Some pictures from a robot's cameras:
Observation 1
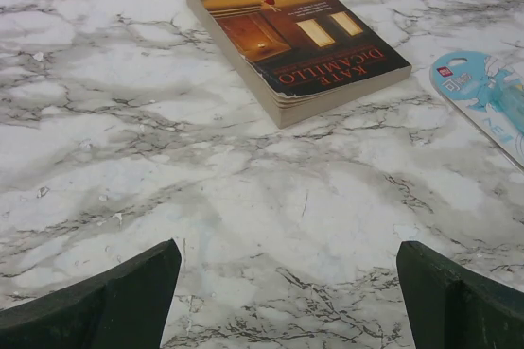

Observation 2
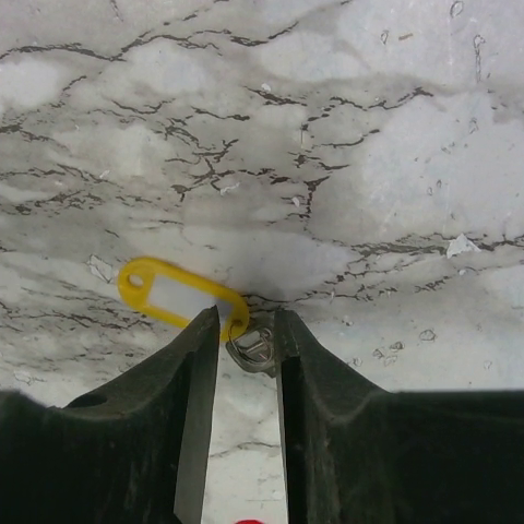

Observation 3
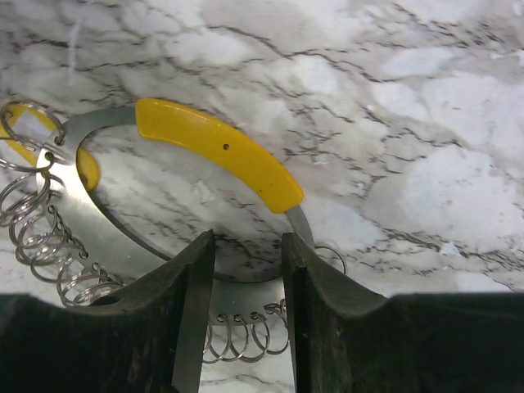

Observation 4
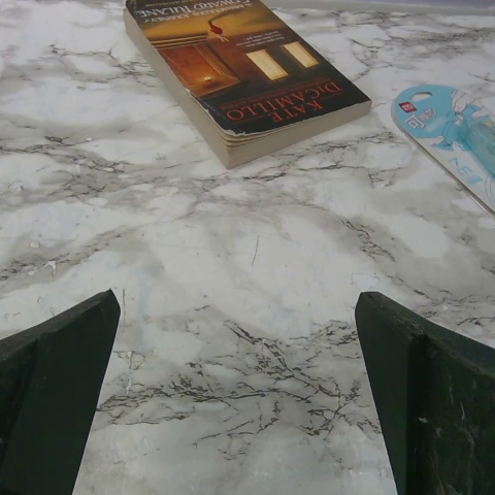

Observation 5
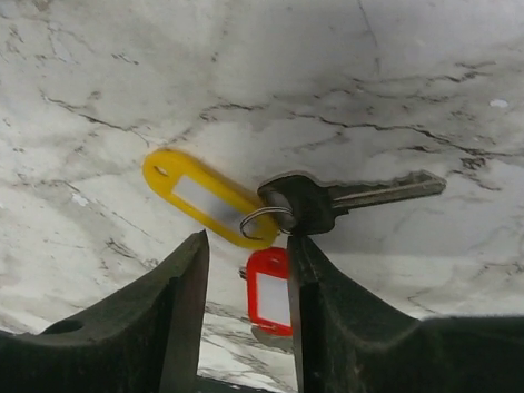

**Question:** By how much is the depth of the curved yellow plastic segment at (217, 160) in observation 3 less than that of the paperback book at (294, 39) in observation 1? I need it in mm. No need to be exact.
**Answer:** 176 millimetres

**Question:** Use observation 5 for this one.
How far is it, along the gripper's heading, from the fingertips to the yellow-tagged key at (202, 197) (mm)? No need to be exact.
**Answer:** 7 millimetres

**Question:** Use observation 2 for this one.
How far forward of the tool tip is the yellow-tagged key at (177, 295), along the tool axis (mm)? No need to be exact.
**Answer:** 10 millimetres

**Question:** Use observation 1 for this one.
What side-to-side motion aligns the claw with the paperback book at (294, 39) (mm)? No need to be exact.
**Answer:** 2 millimetres right

